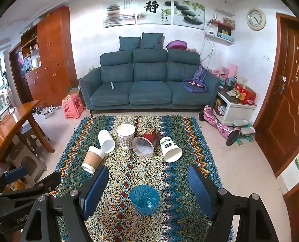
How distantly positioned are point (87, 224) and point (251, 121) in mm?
2214

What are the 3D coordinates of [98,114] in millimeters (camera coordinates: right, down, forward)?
(-784, -105, 1827)

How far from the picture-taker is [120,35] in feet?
6.005

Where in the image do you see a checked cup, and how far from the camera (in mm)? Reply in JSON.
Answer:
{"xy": [126, 136], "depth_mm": 448}

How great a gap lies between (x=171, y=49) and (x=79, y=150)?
6.708ft

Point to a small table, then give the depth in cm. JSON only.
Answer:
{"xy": [236, 114], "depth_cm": 149.1}

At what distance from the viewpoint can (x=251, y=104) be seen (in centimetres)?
140.5

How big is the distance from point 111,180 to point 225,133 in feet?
4.698

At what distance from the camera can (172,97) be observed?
1.647m

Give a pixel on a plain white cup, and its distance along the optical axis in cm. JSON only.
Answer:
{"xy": [106, 141], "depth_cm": 45.1}

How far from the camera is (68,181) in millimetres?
353

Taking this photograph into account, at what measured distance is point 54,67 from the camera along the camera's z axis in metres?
1.748

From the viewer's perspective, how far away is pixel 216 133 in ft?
4.996

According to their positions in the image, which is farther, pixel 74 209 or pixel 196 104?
pixel 196 104

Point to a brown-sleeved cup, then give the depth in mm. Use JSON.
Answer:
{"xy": [93, 159], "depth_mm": 389}

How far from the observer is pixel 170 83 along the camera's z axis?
1.989 meters

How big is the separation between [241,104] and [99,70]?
2.318m

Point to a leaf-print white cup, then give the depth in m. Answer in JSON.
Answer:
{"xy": [170, 150], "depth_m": 0.414}

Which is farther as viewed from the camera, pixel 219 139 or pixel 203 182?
pixel 219 139

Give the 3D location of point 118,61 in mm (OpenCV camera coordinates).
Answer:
(-517, -1020, 1910)

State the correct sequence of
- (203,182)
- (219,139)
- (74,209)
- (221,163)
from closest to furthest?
(74,209) < (203,182) < (221,163) < (219,139)

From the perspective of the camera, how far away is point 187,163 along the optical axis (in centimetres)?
43.9

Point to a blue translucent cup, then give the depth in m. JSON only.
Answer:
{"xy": [144, 199], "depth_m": 0.300}
